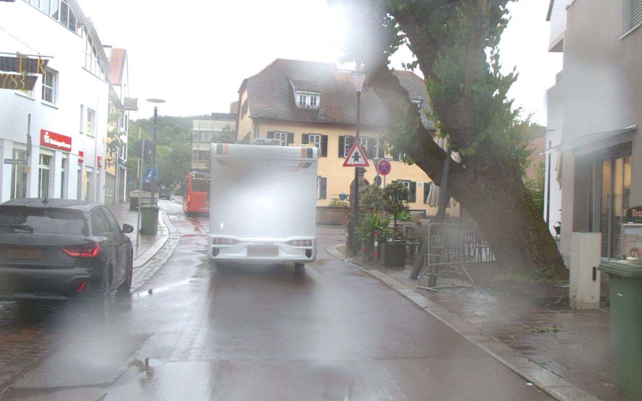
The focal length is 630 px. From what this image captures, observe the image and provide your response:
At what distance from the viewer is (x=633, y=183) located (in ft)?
45.4

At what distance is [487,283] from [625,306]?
256 inches

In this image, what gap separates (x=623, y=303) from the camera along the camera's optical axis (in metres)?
5.28

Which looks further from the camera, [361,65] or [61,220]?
[361,65]

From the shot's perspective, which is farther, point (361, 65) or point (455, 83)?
point (361, 65)

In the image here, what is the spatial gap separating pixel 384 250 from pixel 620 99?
6.56 meters

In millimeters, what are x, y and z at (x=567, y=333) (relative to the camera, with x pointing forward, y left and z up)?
(7565, -2969, -1530)

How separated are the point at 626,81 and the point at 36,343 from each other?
13.3m

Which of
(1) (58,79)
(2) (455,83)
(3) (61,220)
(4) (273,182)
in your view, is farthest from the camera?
(1) (58,79)

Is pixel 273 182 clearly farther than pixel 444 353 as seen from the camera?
Yes

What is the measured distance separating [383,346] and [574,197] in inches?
507

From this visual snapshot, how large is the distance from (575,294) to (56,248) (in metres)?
7.50

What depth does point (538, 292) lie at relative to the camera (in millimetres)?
9921

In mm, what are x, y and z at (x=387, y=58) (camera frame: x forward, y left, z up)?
(13872, -1454, 2960)

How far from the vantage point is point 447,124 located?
1180 centimetres

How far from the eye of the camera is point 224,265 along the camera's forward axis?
41.1 feet

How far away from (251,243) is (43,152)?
63.7 ft

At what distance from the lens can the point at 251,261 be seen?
41.3 feet

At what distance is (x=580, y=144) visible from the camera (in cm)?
1758

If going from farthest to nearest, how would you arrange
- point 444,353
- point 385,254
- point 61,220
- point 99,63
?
point 99,63 → point 385,254 → point 61,220 → point 444,353

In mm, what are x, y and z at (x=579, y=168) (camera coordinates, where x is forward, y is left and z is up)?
(17953, -7371, 885)

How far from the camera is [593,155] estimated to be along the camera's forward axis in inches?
701

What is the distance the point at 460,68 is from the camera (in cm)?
1017
